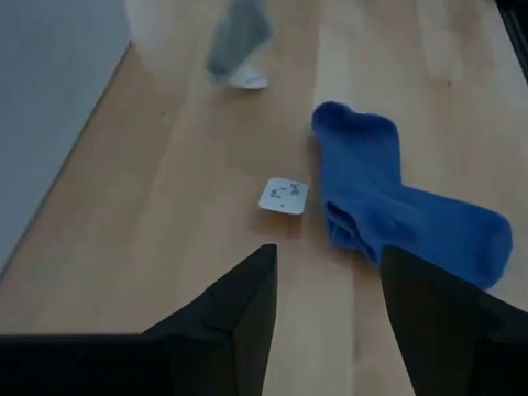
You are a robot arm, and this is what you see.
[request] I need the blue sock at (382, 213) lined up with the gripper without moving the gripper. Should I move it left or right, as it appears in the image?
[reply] left
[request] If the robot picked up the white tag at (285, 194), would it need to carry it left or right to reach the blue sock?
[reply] right
